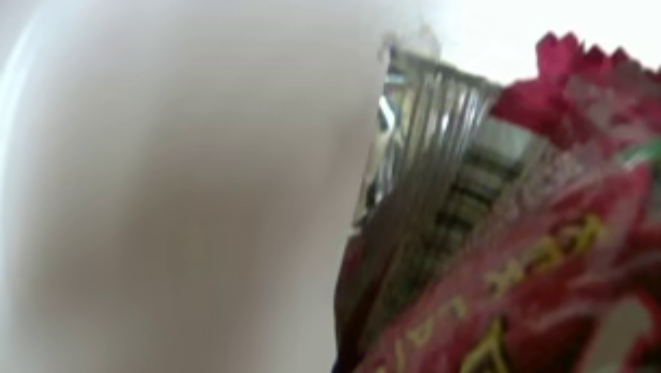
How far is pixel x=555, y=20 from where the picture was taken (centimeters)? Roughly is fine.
13 cm

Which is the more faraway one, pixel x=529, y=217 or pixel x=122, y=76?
Pixel x=122, y=76

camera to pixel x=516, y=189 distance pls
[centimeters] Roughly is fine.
7 cm

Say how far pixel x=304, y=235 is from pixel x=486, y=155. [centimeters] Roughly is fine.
6 cm

